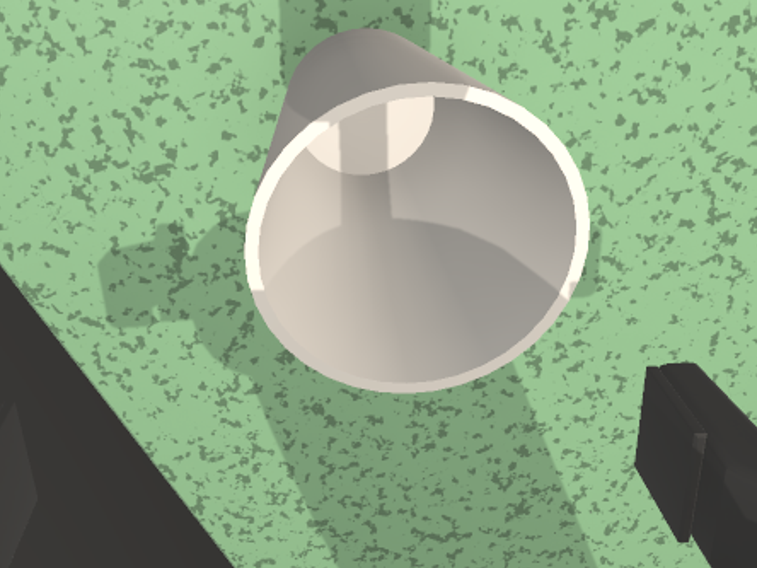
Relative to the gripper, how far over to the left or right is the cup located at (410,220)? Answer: Right by 0.029 metres
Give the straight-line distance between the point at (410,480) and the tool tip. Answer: 0.232 metres
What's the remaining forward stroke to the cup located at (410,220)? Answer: 0.122 metres
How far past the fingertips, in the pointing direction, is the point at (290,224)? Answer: 0.095 metres
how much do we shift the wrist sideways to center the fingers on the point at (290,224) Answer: Left by 0.008 metres
